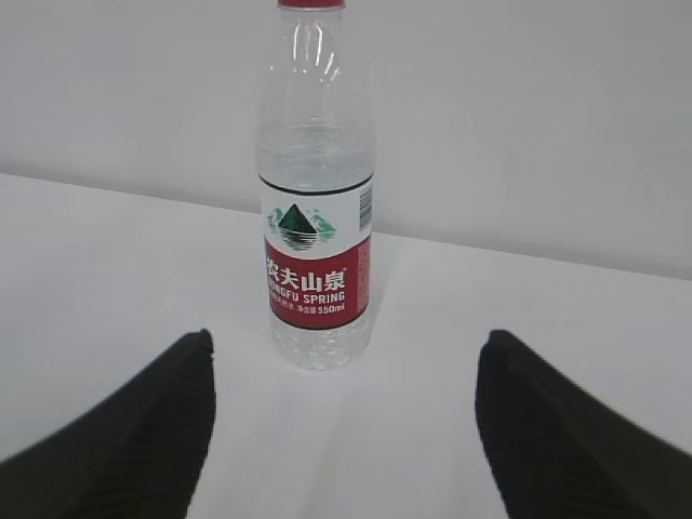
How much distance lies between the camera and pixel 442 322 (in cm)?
37.1

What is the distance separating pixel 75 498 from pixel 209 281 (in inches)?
14.15

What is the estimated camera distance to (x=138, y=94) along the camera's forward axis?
0.489 meters

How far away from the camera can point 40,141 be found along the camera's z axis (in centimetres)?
55.1

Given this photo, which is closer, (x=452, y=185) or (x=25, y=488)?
(x=25, y=488)

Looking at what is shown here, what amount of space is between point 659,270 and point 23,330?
483 mm

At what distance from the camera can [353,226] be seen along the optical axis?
0.922ft

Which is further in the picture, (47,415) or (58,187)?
(58,187)

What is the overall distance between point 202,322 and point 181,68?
0.231m

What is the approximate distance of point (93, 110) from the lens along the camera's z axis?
514 mm

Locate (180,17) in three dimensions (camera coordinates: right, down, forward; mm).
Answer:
(-139, -183, 440)

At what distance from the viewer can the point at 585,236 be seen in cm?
44.2

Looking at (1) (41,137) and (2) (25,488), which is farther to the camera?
(1) (41,137)

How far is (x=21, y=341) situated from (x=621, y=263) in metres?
0.456

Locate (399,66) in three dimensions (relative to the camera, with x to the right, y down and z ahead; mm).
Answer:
(39, -134, 410)

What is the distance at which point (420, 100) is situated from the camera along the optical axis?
41.9cm

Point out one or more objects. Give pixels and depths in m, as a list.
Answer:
- bottle (317,217): 0.271 m

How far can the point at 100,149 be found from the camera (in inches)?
21.12
